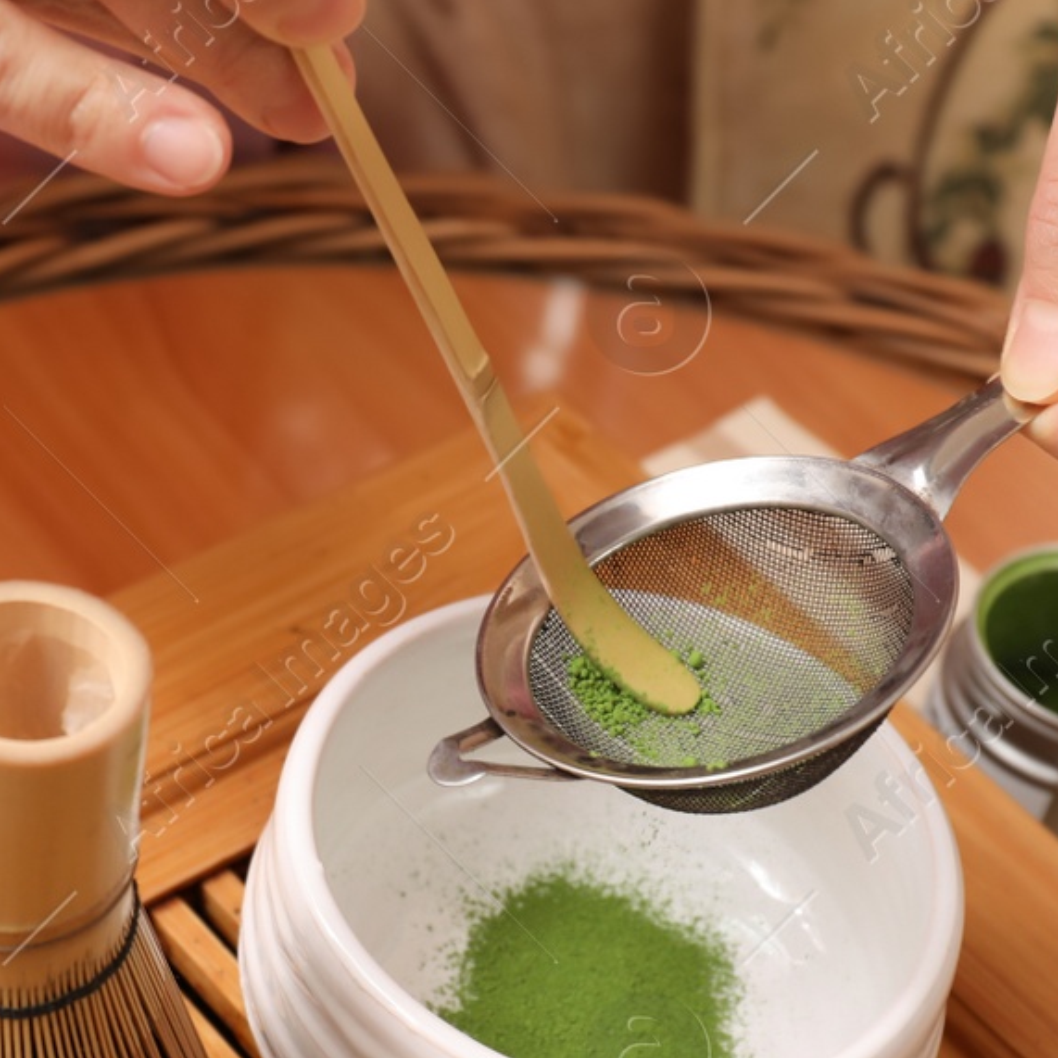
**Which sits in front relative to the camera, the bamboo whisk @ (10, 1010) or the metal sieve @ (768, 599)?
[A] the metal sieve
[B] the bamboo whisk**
B

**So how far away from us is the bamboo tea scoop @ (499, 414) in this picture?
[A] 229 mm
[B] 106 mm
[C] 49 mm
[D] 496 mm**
D

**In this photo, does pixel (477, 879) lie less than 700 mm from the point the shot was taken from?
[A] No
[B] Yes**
B

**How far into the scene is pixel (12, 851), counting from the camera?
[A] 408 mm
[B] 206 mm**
A

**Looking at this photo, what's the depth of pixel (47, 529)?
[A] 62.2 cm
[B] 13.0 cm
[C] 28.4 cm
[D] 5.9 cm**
A

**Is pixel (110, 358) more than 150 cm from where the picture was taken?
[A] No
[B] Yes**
A

